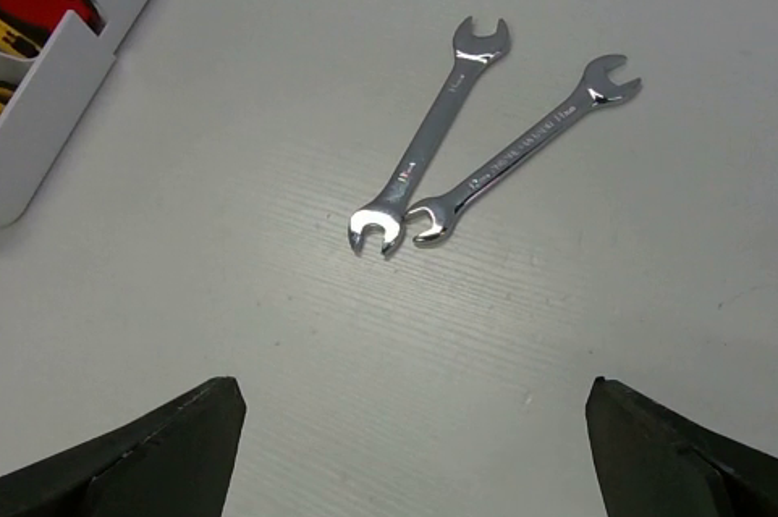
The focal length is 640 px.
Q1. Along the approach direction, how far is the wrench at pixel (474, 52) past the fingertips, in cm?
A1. Approx. 25.8 cm

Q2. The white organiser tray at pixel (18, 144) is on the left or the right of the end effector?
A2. Left

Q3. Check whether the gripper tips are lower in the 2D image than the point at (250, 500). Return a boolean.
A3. False

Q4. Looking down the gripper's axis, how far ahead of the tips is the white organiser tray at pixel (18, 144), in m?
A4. Approx. 0.223 m

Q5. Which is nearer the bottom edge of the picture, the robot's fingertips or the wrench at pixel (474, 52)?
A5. The robot's fingertips

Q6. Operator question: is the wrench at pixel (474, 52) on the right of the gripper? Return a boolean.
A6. True

